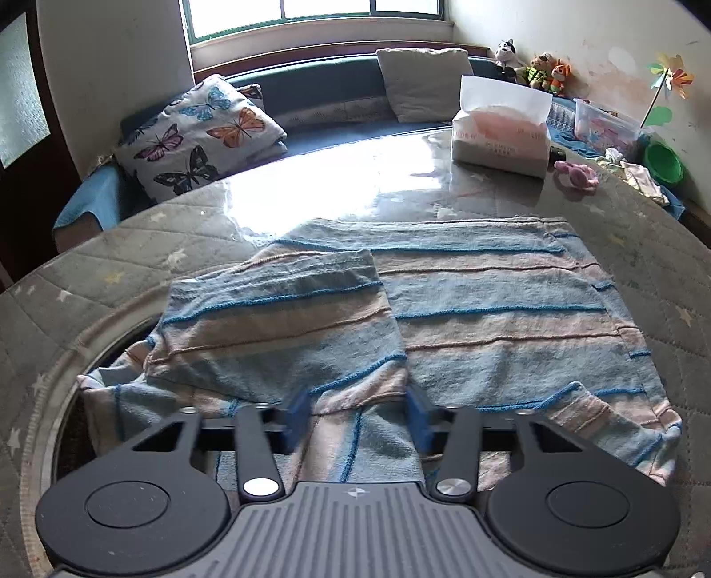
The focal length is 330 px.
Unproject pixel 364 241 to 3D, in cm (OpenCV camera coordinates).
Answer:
(0.4, -5.5, 25.5)

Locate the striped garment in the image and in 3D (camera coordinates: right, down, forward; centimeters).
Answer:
(489,311), at (8.2, 0.0, 19.6)

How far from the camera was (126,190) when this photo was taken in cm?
103.7

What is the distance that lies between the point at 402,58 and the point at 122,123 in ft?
4.86

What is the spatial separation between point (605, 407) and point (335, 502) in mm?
153

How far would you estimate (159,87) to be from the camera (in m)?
1.14

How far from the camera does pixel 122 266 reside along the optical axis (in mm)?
273

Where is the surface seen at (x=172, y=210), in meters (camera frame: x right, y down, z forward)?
(-0.222, -0.122, 0.338)

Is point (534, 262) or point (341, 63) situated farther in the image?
point (341, 63)

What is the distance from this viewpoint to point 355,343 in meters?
0.19

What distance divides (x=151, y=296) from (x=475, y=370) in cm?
25.1

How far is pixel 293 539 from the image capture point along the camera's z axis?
0.150ft

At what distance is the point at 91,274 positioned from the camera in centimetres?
27.2

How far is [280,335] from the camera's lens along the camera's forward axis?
0.601 feet

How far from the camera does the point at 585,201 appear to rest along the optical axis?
0.30 meters

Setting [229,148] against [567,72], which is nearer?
[229,148]

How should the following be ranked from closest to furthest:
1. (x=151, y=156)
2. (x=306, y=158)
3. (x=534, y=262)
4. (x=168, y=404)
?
(x=168, y=404), (x=534, y=262), (x=306, y=158), (x=151, y=156)

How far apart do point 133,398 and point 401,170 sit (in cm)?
33.7
